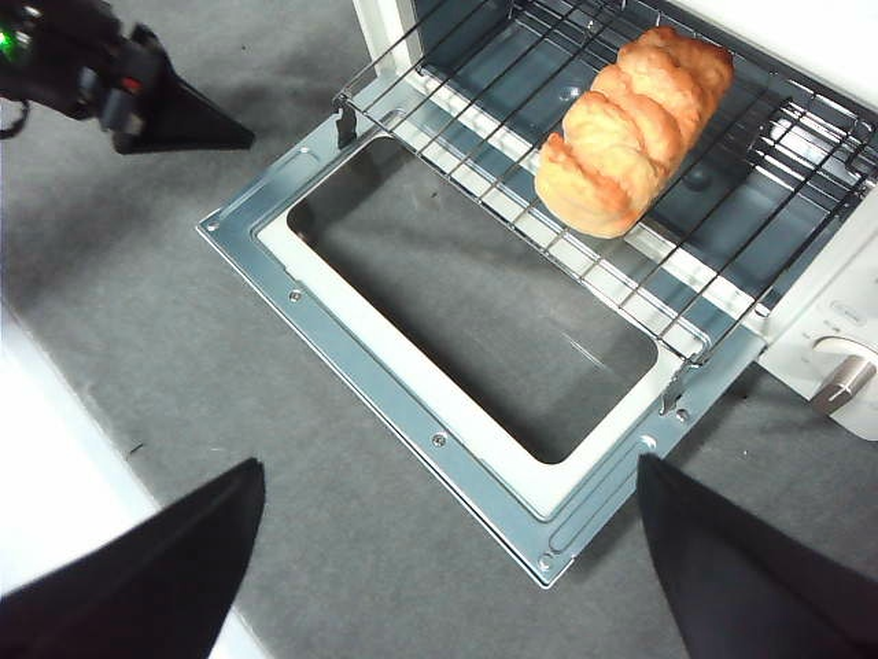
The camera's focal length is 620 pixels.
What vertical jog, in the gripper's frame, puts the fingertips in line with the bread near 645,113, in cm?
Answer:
6.1 cm up.
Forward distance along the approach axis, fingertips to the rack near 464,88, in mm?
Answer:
Around 341 mm.
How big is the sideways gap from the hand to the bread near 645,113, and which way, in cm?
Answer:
8.5 cm to the right.
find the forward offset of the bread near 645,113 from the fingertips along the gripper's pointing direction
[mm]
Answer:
Around 184 mm.
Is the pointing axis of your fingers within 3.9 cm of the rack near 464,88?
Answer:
No.
